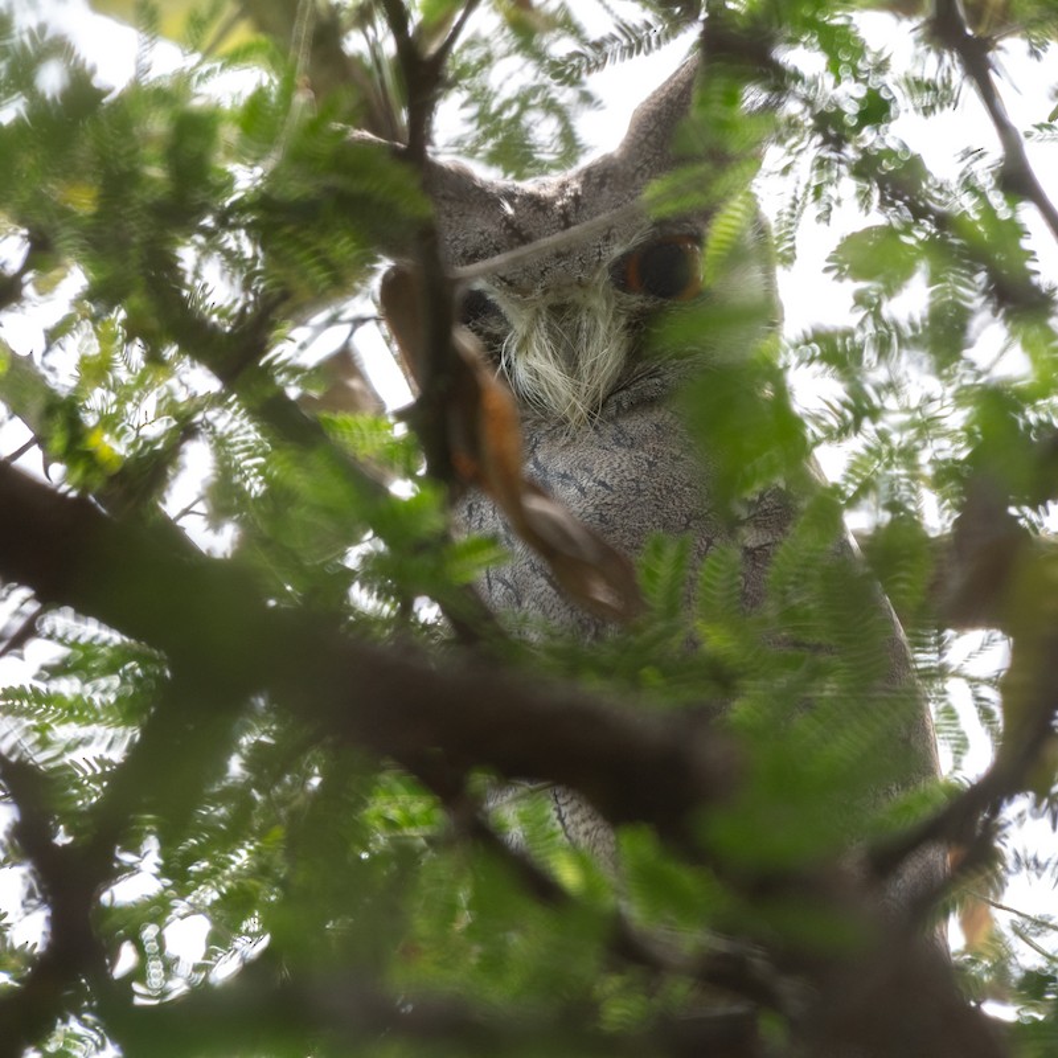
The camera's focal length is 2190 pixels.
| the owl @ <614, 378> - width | 0.091 metres |
